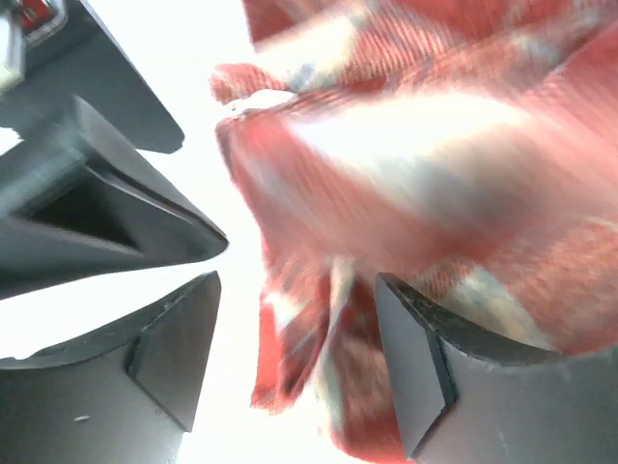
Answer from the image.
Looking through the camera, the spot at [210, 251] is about 14.0 centimeters away.
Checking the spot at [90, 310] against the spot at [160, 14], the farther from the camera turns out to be the spot at [90, 310].
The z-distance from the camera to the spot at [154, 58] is 19.6 centimeters.
